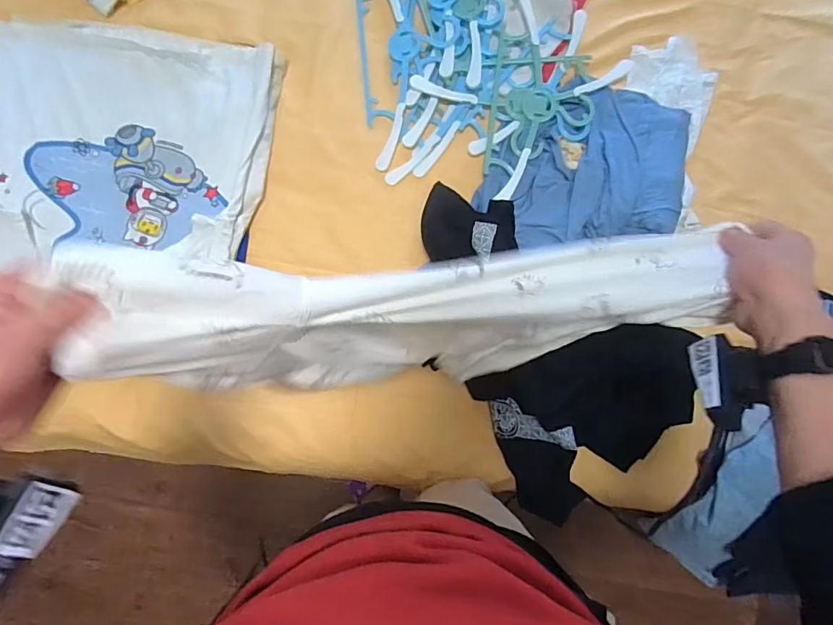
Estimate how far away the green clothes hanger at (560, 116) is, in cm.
77.1
